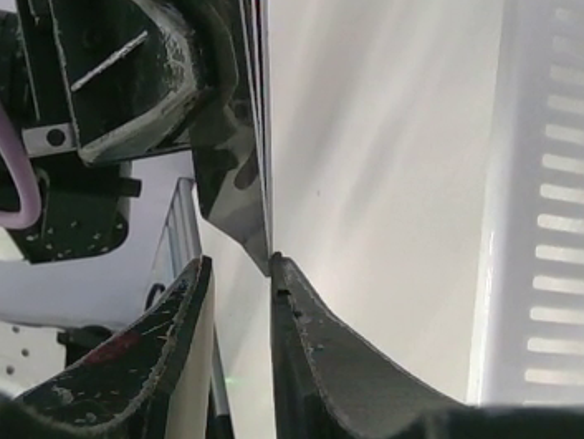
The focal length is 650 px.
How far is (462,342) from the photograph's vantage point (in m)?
0.28

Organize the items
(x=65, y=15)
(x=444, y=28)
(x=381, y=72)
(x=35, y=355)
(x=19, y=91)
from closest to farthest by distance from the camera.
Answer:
1. (x=65, y=15)
2. (x=19, y=91)
3. (x=444, y=28)
4. (x=381, y=72)
5. (x=35, y=355)

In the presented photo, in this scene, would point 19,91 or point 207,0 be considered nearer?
point 207,0

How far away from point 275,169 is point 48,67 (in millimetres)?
307

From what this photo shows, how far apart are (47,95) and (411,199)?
184mm

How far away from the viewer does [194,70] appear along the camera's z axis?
5.74 inches

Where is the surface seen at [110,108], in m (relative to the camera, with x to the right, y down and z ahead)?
(-0.059, -0.036, 0.205)

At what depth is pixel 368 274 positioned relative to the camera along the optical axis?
361mm

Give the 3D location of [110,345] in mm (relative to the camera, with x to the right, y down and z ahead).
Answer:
(-26, 18, 92)

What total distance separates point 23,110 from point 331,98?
217 millimetres

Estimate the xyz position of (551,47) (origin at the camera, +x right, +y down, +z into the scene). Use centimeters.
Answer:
(8.3, -5.5, 20.9)

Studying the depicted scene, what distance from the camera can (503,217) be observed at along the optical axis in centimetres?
20.6

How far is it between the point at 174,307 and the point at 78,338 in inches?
19.73

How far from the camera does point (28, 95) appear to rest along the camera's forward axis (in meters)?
0.28

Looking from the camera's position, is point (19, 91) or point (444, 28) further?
point (444, 28)

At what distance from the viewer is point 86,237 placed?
1.119 feet

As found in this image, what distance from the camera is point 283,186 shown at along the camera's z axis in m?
0.50

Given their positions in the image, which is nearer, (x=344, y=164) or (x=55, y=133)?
(x=55, y=133)

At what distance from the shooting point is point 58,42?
8.01 inches

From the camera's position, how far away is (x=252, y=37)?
0.434 ft

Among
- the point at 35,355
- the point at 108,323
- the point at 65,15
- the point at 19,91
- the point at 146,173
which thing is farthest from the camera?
the point at 108,323

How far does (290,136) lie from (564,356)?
12.67 inches

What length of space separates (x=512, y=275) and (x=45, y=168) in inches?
8.53
